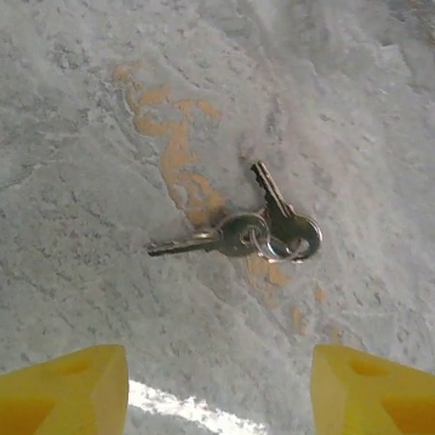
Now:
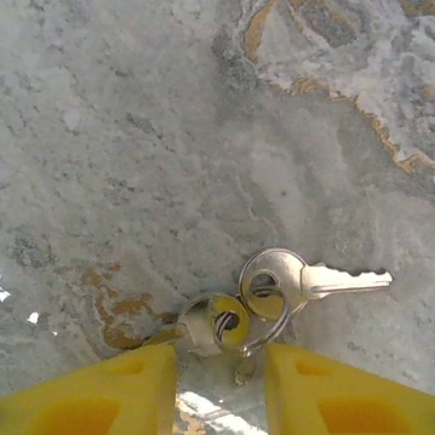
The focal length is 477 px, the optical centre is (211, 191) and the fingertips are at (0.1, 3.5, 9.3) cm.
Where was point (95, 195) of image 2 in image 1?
[115, 3]
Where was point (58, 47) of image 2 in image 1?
out of view
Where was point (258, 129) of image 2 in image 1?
out of view
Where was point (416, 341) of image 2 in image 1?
[368, 109]
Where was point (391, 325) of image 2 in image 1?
[350, 98]
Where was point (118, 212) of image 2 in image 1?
[135, 17]
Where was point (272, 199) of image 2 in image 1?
[250, 0]
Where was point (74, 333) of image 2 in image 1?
[110, 125]
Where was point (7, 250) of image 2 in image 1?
[48, 55]
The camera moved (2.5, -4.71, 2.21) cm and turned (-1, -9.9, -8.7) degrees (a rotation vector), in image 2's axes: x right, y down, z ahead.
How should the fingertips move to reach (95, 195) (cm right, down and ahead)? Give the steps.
In image 1: (115, 3)
Lens distortion: small
With the camera's turn undone = (115, 3) rotated by (1, 9.9, 8.7) degrees = (228, -10)
Shift in y = -10 - 195 = -205 px
Pixels from centre = -10 - 191 = -201 px
Depth = (focal length * move down - pixels from centre * move ahead) / shift = (477 * (-4.71) - (-201) * 2.21) / (-205) = (-2246.67 - (-444.21)) / (-205) = -1802.46 / (-205) = 8.8 cm
Right of the camera = (x - centre x) * depth / focal length = (95 - 211) * 8.8 / 477 = -2.1 cm
Down from the camera = (y - centre y) * depth / focal length = (195 - 191) * 8.8 / 477 = 0.1 cm
Offset = (right, down, depth) - fingertips = (-2.1, 0.1, 8.8) - (0.1, 3.5, 9.3) = (-2.2, -3.4, -0.5) cm
Would the fingertips close on that exact spot? no
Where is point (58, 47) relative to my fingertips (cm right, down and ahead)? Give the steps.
In image 1: out of view, so can't triangulate
Estimated depth ~ 8.2 cm
Right of the camera = (x - centre x) * depth / focal length = (58 - 211) * 8.2 / 477 = -2.6 cm
Down from the camera = (y - centre y) * depth / focal length = (47 - 191) * 8.2 / 477 = -2.5 cm
Offset = (right, down, depth) - fingertips = (-2.6, -2.5, 8.2) - (0.1, 3.5, 9.3) = (-2.7, -6.0, -1.1) cm
Would the fingertips close on that exact spot? no
